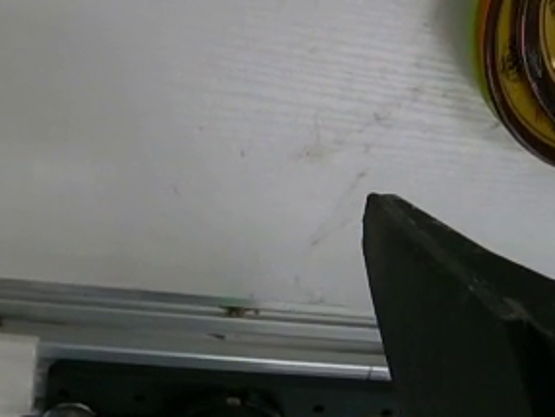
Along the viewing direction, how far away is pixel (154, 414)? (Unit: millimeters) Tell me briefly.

Measured from the camera, pixel (154, 414) is 428 mm away.

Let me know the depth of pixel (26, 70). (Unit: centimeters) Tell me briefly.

From where the picture was taken, pixel (26, 70) is about 30.3 cm away.

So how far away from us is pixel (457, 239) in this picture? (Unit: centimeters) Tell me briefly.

From where the picture was taken, pixel (457, 239) is about 11.9 cm away.

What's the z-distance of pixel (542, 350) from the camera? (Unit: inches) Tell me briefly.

From the viewpoint of this photo, pixel (542, 350) is 3.2 in away.

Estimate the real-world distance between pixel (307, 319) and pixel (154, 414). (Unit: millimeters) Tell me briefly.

Pixel (307, 319) and pixel (154, 414) are 102 mm apart.

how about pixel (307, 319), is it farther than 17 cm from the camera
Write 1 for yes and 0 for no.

1

